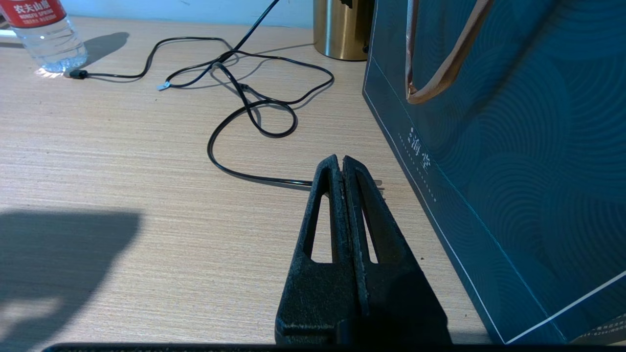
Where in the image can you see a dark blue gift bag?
(513, 170)

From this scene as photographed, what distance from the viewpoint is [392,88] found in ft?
1.03
